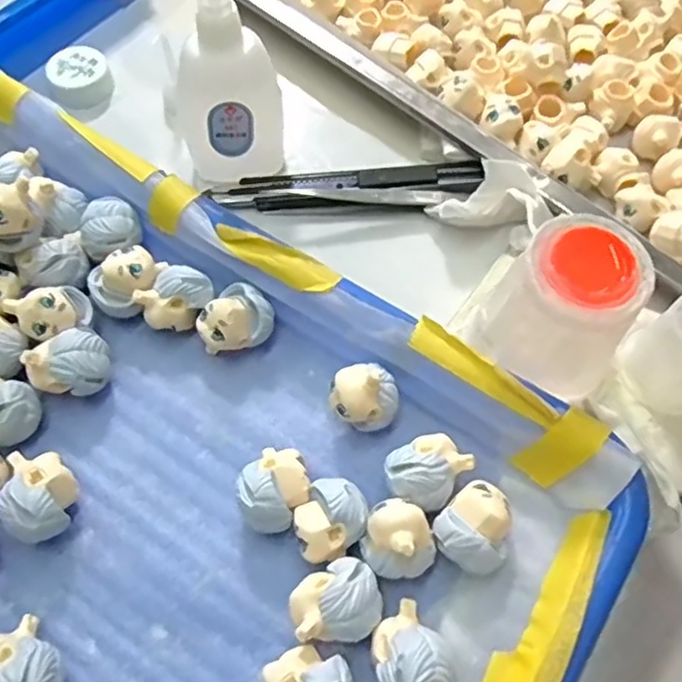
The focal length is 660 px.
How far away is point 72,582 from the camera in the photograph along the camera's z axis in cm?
22.0

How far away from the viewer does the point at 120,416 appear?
0.25 m

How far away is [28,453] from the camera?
0.24m

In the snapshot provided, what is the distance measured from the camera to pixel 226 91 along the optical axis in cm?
26.5

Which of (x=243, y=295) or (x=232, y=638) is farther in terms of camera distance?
(x=243, y=295)

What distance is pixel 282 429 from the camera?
24.7cm

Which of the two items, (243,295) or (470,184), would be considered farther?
(470,184)

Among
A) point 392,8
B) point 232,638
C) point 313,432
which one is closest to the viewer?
point 232,638

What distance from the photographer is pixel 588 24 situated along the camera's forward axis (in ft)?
1.08

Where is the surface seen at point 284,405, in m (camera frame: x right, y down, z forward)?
(-0.022, 0.024, 0.252)

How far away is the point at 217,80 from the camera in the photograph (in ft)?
0.85

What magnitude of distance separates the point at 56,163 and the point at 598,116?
0.808 ft

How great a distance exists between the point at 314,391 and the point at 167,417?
5.6 cm

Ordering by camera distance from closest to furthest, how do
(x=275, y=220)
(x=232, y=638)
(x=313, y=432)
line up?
(x=232, y=638) < (x=313, y=432) < (x=275, y=220)

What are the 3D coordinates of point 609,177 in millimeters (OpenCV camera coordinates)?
(120, -73, 296)

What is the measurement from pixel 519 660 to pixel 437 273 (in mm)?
154

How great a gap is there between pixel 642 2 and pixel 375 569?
308 mm

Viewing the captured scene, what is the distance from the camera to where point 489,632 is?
0.21 metres

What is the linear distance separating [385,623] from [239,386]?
0.328 feet

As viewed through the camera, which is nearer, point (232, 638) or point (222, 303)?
point (232, 638)

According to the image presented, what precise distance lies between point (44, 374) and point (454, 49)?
24.4 cm

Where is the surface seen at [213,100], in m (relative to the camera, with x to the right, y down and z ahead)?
(-0.051, -0.097, 0.268)

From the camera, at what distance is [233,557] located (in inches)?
8.85
